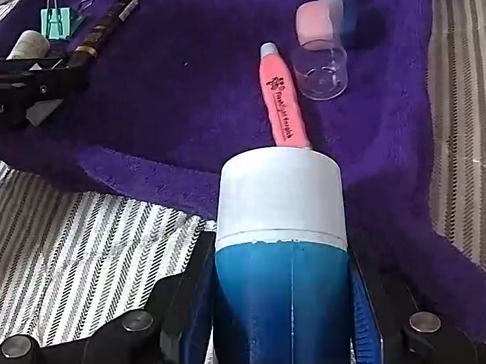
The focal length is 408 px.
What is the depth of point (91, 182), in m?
0.191
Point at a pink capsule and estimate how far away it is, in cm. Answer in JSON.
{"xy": [313, 27], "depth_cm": 21.5}
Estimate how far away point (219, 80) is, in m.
0.229
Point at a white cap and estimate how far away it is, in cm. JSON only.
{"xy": [281, 196], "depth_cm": 9.9}
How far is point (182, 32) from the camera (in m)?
0.260
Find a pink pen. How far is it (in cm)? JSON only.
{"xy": [281, 102], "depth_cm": 19.7}
